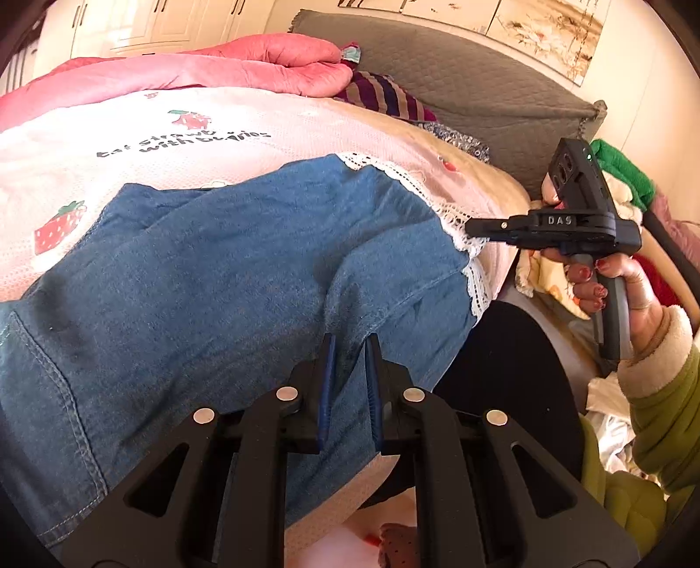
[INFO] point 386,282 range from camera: 7in
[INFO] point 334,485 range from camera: 4in
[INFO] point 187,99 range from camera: 15in
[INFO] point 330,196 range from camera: 8in
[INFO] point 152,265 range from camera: 4in
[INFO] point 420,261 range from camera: 8in
